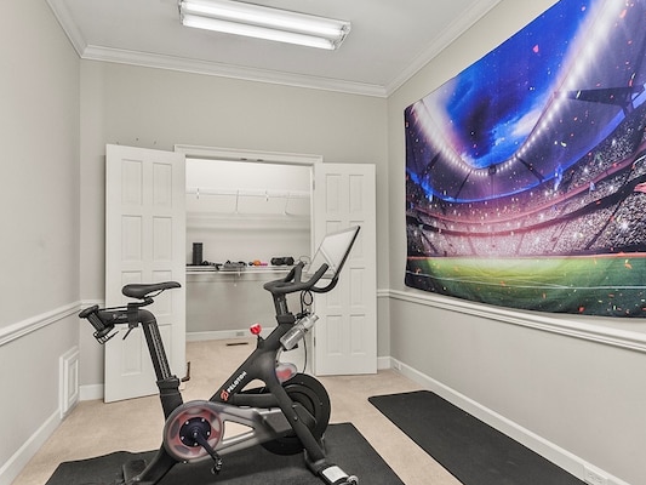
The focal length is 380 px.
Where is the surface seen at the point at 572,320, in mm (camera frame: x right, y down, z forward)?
(1397, 438, 2093)

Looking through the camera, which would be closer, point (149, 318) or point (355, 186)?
point (149, 318)

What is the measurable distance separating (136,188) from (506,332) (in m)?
3.21

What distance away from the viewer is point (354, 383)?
3582 millimetres

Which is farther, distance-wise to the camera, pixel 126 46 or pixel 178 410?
pixel 126 46

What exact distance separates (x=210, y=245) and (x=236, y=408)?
3945mm

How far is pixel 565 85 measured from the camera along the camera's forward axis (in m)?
2.14

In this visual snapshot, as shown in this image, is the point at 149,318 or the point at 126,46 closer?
the point at 149,318

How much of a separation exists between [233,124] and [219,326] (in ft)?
10.3

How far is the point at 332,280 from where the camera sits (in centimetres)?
209

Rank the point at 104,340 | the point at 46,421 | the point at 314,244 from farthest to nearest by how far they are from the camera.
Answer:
the point at 314,244 > the point at 46,421 > the point at 104,340

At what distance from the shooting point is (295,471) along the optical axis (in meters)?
2.11

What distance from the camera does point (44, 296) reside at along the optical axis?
2.52 m

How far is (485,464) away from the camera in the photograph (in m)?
2.15

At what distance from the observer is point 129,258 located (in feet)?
10.9

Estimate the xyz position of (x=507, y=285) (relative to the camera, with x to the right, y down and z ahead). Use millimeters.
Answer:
(1232, 289, 2507)

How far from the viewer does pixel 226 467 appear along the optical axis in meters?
2.16

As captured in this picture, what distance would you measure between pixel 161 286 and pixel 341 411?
5.69ft

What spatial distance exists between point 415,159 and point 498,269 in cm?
148

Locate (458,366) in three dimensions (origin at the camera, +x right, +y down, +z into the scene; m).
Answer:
(1.09, 1.00, 3.01)

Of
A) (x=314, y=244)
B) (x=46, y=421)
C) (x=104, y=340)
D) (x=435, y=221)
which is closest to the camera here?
(x=104, y=340)

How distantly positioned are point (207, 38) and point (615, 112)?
9.85ft

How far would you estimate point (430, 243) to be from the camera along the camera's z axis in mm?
3336
